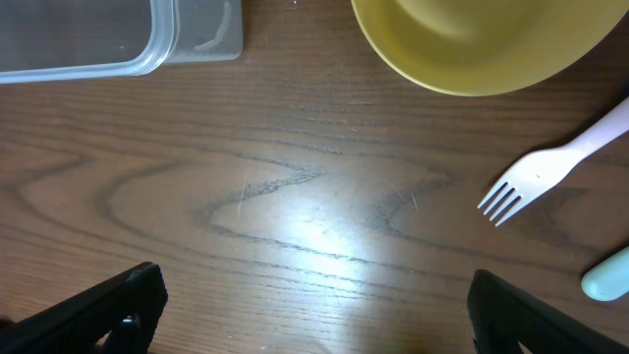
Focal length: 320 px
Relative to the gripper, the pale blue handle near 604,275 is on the right.
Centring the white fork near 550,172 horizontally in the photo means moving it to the left.
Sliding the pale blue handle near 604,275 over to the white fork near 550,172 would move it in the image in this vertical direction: up.
